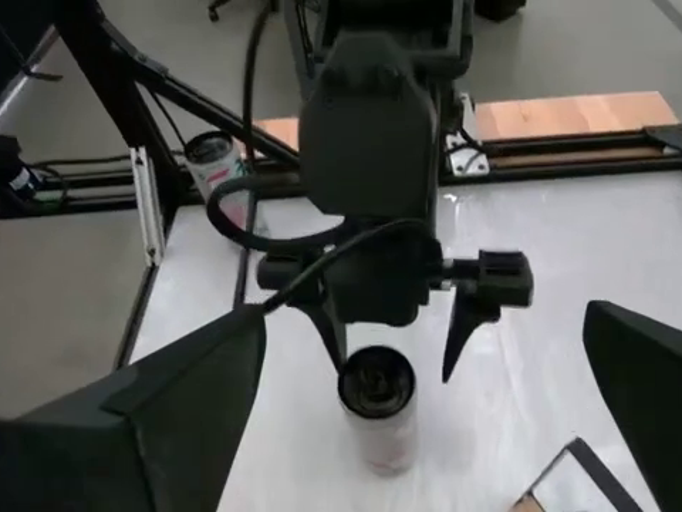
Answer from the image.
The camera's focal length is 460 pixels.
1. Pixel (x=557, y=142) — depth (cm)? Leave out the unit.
65.6
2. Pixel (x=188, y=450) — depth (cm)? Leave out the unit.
7.4
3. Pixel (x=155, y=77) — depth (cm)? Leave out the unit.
55.0
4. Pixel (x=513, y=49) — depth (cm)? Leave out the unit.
240.5
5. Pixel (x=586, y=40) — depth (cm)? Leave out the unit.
237.9
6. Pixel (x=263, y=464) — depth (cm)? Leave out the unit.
45.3
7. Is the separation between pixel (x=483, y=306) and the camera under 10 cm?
No.
